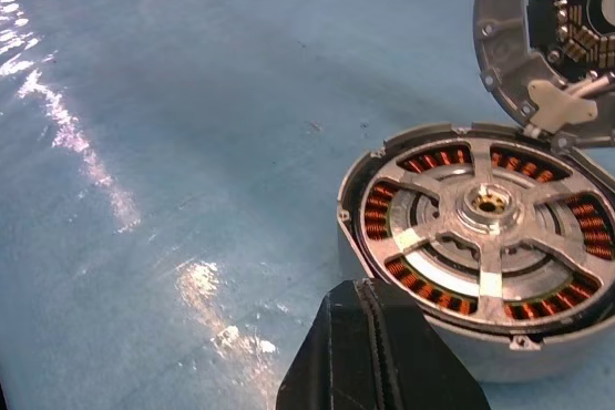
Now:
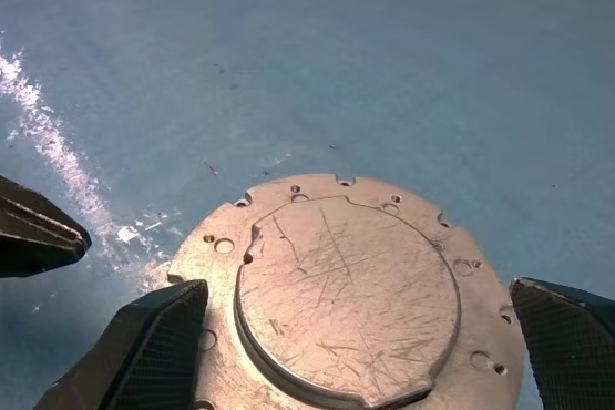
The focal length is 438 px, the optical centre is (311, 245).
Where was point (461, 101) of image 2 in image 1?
hidden
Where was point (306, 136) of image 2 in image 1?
[383, 94]
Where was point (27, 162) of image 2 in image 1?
[138, 131]
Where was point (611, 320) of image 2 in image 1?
on the gripper
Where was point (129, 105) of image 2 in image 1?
[219, 79]
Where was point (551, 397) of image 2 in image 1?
on the gripper
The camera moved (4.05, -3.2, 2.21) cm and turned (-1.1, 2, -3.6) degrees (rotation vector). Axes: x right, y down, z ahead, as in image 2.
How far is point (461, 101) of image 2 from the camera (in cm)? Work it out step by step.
Same point in image 1: hidden, so can't triangulate
Estimated depth ~ 25.1 cm
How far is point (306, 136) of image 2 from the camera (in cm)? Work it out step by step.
Same point in image 1: (383, 94)
Lens distortion: small
Corrected for the turn = (383, 94) rotated by (1.1, -2, 3.6) degrees = (377, 90)
Disparity in x = 377 - 306 = 71 px
Pixels from centre = 377 - 311 = 66 px
Depth = (focal length * move right - pixels from centre * move ahead) / disparity = (438 * 4.05 - 66 * 2.21) / 71 = (1773.9 - 145.86) / 71 = 1628.04 / 71 = 22.9 cm
